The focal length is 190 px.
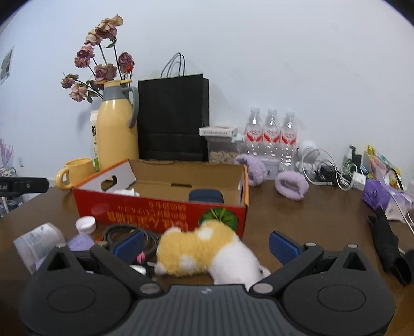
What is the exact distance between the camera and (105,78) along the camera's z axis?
494mm

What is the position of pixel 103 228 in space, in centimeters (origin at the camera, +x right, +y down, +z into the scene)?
(-18.9, 7.5, 30.8)

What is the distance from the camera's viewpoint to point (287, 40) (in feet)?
1.661

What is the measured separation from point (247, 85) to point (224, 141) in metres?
0.247

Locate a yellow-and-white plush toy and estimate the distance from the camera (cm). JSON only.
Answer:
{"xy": [204, 253], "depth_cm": 20.8}

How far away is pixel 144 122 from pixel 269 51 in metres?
0.523

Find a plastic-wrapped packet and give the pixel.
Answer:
[38,243]

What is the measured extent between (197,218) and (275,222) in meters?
0.162

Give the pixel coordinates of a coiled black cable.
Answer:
(129, 233)

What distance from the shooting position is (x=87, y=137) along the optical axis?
808 millimetres

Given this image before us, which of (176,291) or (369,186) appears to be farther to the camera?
(369,186)

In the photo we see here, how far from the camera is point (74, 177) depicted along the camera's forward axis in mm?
451

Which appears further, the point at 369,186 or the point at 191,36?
the point at 191,36

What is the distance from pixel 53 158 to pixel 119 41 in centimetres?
80.0

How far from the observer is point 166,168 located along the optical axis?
49.6 centimetres

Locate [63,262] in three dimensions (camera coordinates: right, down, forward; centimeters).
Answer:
(-6.8, 3.6, 6.6)

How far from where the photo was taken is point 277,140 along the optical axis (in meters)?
0.608

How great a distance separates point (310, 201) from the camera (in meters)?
0.437

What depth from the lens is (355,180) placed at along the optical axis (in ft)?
1.701

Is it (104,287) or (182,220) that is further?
(182,220)
